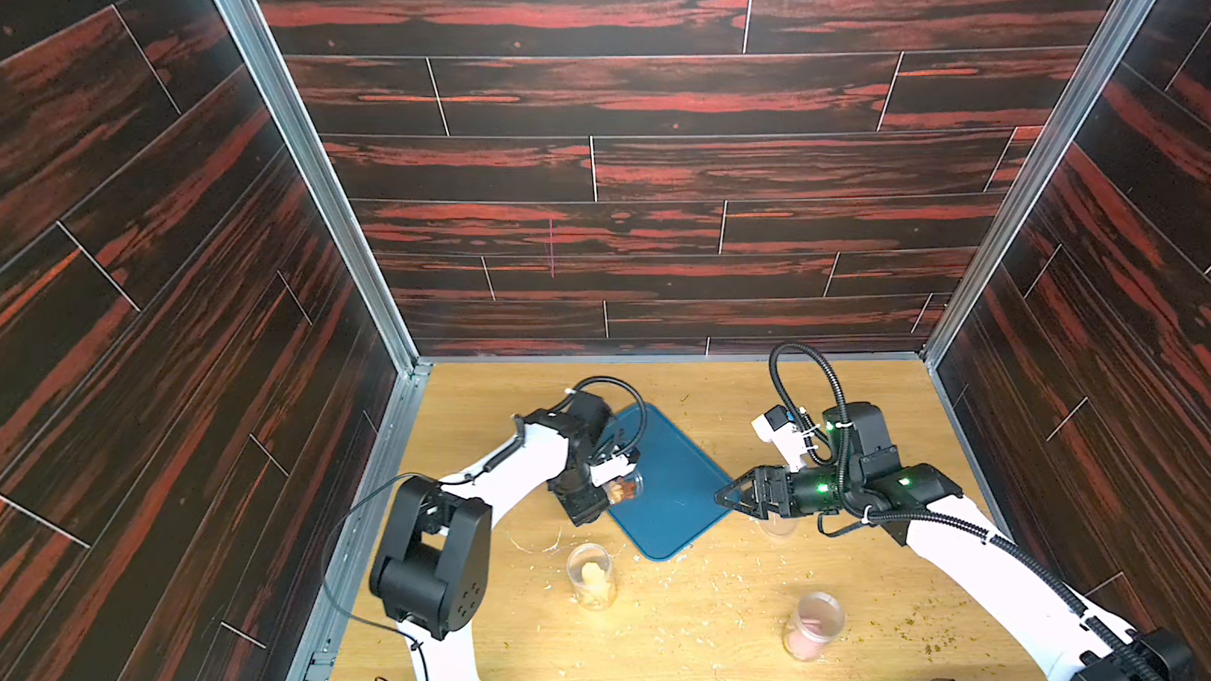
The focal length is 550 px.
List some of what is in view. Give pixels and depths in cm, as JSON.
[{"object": "clear jar with yellow cookies", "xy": [590, 567], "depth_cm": 86.2}]
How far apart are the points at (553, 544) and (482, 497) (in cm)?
44.8
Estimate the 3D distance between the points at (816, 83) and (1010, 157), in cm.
37.3
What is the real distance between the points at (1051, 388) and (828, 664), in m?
0.572
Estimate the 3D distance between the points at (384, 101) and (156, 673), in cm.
80.8
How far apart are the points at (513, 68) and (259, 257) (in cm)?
45.7
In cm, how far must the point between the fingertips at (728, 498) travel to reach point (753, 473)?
9.9
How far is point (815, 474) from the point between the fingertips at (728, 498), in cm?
13.4
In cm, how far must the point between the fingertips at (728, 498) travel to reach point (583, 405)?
24.5
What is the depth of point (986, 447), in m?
1.066
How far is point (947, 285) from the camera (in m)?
1.115
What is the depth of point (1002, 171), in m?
0.924
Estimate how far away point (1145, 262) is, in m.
0.719
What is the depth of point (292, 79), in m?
0.812
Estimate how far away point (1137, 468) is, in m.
0.736
